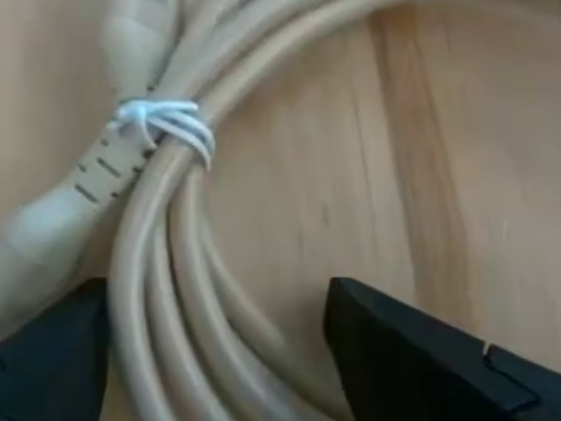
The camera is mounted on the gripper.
Which of these two is further from the camera: the spot at pixel (12,393), the spot at pixel (482,283)? Return JSON.

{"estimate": "spot at pixel (482,283)"}

From where this photo was taken, how far away is the spot at pixel (430,332)? [centimeters] A rough figure will do. Return JSON.

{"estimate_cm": 9}

Estimate how far from the lens the spot at pixel (536,328) is. [centimeters] A rough figure will do. Return JSON.

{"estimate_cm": 12}

Compare the spot at pixel (396,376) with the spot at pixel (396,124): which one is closer to the camera? Return JSON.

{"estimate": "spot at pixel (396,376)"}

Estimate the camera's range to the spot at pixel (303,134). [centimeters] A rough figure will do. Return JSON.

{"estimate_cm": 12}

If you stretched a string from the spot at pixel (12,393) straight to the spot at pixel (396,376), how long would it be? [centimeters] A rough figure will do. Return JSON.

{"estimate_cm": 6}

